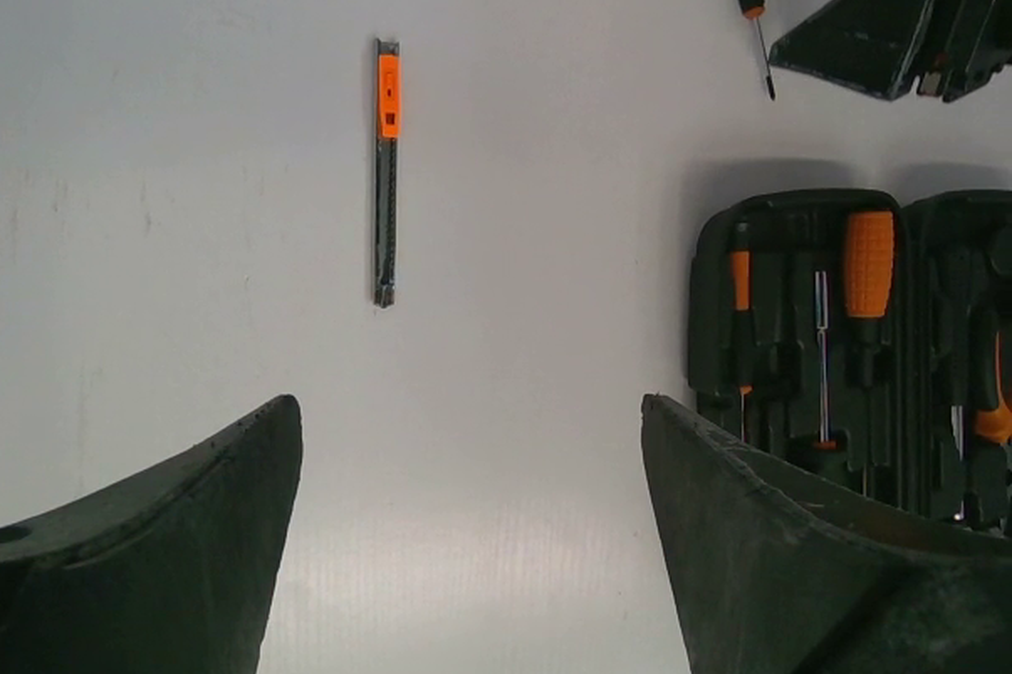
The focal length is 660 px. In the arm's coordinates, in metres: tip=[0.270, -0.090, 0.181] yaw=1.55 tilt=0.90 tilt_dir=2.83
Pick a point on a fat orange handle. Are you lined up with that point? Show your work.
Fat orange handle: pixel (871, 232)
Spot straight below the gripper: (353, 361)
Gap right in the image ~ 0.298 m
Gap up in the image ~ 0.068 m
Image right, in the arm's axes = (cos(yaw), sin(yaw)) = (cos(1.55), sin(1.55)) = (0.021, 1.000)
Image up, in the arm's axes = (-sin(yaw), cos(yaw)) = (-1.000, 0.021)
Move = gap right * image right + gap up * image up = 0.298 * (0.021, 1.000) + 0.068 * (-1.000, 0.021) = (-0.062, 0.299) m
Target = tip + move = (0.270, -0.090) + (-0.062, 0.299) = (0.208, 0.209) m
Length of the move = sqrt((-0.062)**2 + 0.299**2) = 0.305 m
Lined up (within 0.02 m)? 0.305 >= 0.02, so no
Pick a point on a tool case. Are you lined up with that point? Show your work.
Tool case: pixel (782, 262)
Spot straight below the gripper: (353, 361)
Gap right in the image ~ 0.239 m
Gap up in the image ~ 0.050 m
Image right, in the arm's axes = (cos(yaw), sin(yaw)) = (cos(1.55), sin(1.55)) = (0.021, 1.000)
Image up, in the arm's axes = (-sin(yaw), cos(yaw)) = (-1.000, 0.021)
Move = gap right * image right + gap up * image up = 0.239 * (0.021, 1.000) + 0.050 * (-1.000, 0.021) = (-0.045, 0.240) m
Target = tip + move = (0.270, -0.090) + (-0.045, 0.240) = (0.225, 0.150) m
Length of the move = sqrt((-0.045)**2 + 0.240**2) = 0.244 m
Lined up (within 0.02 m)? 0.244 >= 0.02, so no
